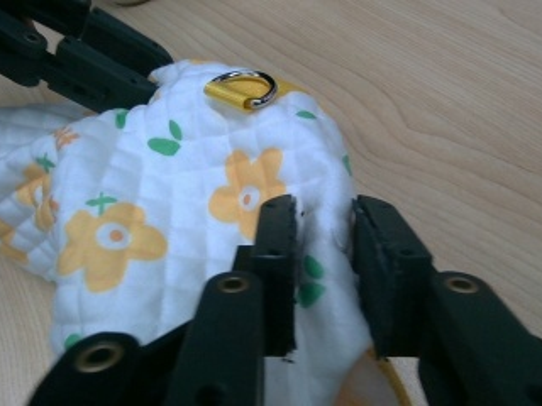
Question: From the camera, how far is the cloth at pixel (146, 210), in cm? A rough figure will do. Just the number.
Answer: 10

Question: Could you estimate how far point (261, 75) is from the camera, in cm? A rough figure will do. Just the number.
Answer: 12

Question: how far apart the cloth at pixel (146, 210) and point (19, 378)
Measure in cm. A rough figure will do. Just the number.
Answer: 11

Question: closest to cam between point (19, 378) and point (331, 146)?
Answer: point (331, 146)

Question: Tell me the distance from the viewpoint to point (33, 254). Measure in cm. A rough figure will do. Just the number.
Answer: 16

